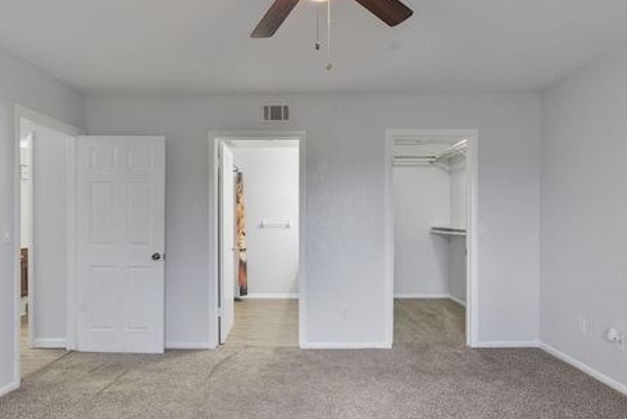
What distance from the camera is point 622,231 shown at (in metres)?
2.87

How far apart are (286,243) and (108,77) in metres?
3.65

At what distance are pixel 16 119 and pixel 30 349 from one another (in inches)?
88.5

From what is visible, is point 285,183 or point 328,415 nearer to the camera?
point 328,415

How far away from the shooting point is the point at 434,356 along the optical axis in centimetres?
352

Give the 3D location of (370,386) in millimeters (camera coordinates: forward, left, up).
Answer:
(2883, -429, -1340)

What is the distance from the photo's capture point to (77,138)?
3.63m

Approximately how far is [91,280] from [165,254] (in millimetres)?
715

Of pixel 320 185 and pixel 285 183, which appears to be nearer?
pixel 320 185

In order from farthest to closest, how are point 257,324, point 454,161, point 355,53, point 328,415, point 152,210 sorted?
1. point 454,161
2. point 257,324
3. point 152,210
4. point 355,53
5. point 328,415

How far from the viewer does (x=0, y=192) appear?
2.75 m

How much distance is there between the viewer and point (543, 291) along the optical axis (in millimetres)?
3764

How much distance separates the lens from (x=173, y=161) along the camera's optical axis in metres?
3.80

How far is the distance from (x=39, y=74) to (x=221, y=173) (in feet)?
5.59

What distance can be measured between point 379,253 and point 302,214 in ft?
2.78

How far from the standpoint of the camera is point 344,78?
3446 millimetres

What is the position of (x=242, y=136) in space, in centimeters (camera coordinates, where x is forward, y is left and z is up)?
(384, 71, 72)

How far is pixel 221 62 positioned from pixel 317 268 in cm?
203

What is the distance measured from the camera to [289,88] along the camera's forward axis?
12.1 ft

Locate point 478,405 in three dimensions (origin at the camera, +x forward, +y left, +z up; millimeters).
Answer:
(2586, -1109, -1328)

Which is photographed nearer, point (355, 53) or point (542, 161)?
point (355, 53)

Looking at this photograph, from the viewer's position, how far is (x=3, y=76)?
9.18 feet

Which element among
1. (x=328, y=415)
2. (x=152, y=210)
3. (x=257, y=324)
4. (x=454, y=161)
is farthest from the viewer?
(x=454, y=161)
